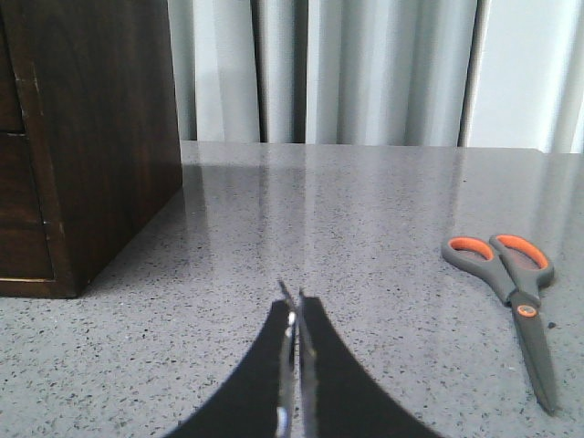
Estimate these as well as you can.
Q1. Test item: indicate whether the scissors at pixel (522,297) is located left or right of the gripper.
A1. Right.

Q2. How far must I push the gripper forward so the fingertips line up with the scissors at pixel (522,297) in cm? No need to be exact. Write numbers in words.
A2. Sixteen centimetres.

